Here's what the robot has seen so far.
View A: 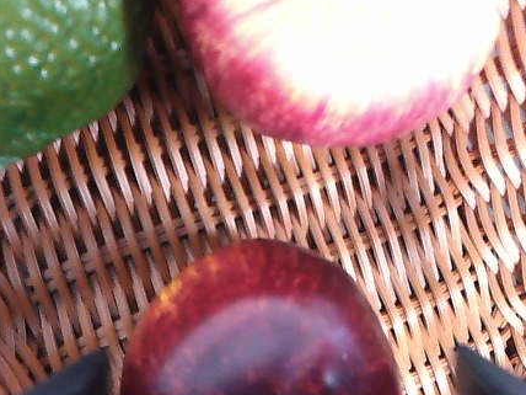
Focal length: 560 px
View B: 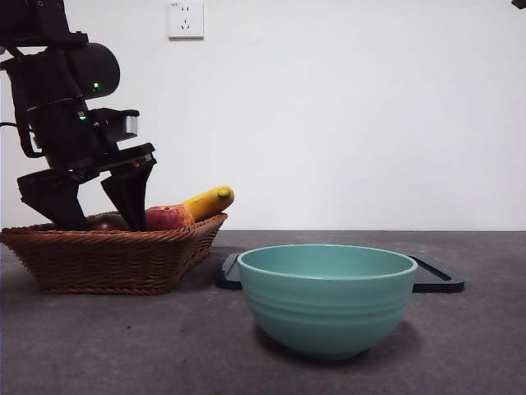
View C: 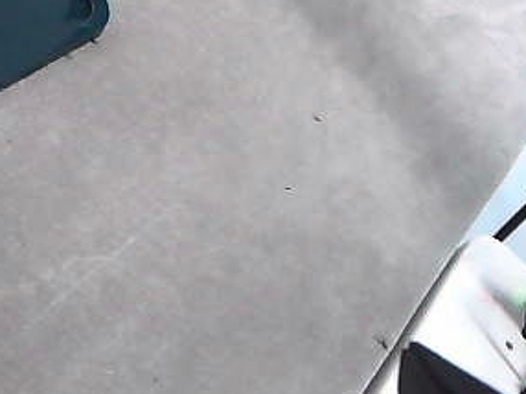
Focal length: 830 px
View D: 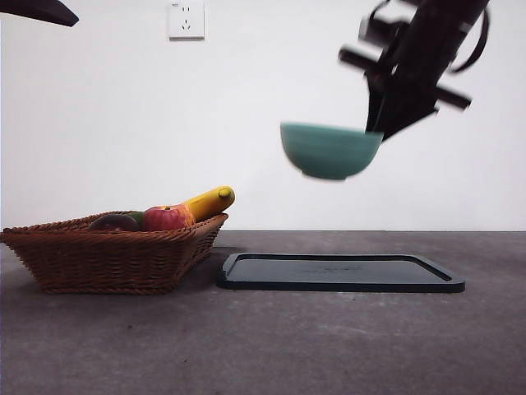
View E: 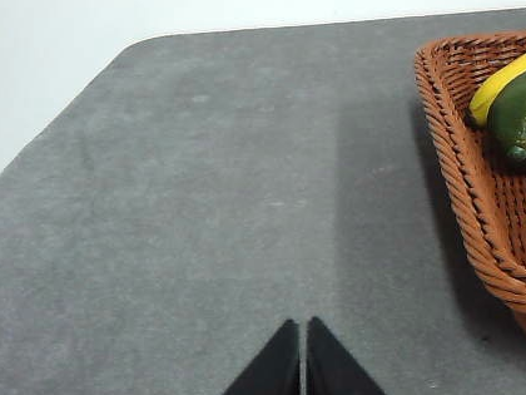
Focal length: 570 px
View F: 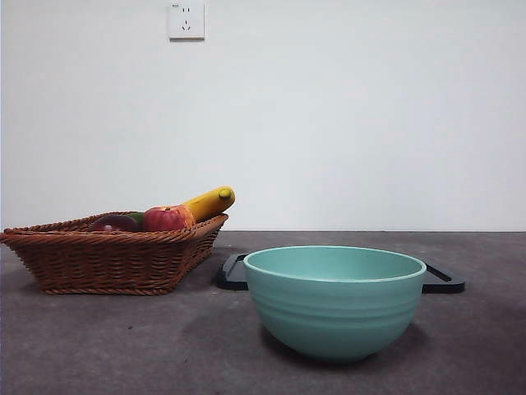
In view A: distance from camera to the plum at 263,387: 0.098 metres.
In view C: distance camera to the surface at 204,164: 0.501 metres.
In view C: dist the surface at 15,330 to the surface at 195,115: 0.195 metres.
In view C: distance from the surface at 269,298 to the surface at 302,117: 0.153 metres.
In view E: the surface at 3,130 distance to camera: 0.821 metres.
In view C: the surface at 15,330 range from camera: 0.378 metres.
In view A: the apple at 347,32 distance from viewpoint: 0.101 metres.
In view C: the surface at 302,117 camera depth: 0.576 metres.
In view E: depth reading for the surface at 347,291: 0.299 metres.
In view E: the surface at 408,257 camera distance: 0.314 metres.
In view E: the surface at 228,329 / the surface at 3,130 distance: 0.653 metres.
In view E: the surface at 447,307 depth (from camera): 0.279 metres.
